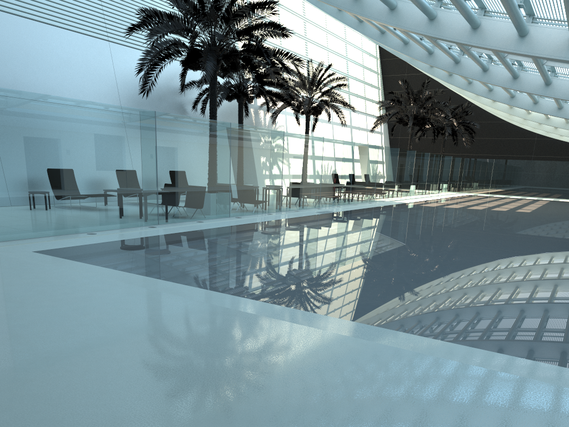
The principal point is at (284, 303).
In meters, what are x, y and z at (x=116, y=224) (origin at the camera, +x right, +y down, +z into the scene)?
(-3.79, -1.78, 10.96)

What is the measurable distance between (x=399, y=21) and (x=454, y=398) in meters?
10.1

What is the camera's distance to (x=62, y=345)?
13.7 ft

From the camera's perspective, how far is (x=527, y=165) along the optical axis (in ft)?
118

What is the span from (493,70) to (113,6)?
1385cm

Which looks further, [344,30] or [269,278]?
[344,30]

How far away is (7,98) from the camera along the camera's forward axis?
8493mm

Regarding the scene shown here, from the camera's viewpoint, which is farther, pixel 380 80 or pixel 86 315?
pixel 380 80

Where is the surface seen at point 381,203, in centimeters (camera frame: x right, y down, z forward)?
(469, -486, 2342)

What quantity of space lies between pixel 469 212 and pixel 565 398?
1844cm

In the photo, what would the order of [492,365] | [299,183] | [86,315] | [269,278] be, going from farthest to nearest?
[299,183], [269,278], [86,315], [492,365]

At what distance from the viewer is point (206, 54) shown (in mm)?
13946

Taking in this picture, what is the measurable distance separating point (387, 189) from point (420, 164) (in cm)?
540

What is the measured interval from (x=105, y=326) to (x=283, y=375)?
6.49 ft

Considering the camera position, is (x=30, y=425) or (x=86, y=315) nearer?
(x=30, y=425)

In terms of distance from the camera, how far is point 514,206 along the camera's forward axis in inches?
1013

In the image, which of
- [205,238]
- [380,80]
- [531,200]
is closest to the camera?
[205,238]

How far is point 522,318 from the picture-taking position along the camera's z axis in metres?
5.70

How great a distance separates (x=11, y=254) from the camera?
794 cm

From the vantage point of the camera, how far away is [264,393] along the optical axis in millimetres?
3465

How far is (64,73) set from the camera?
16.4 m

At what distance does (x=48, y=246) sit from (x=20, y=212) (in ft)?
3.03

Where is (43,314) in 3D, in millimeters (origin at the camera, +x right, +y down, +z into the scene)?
(-2467, 115, 4949)
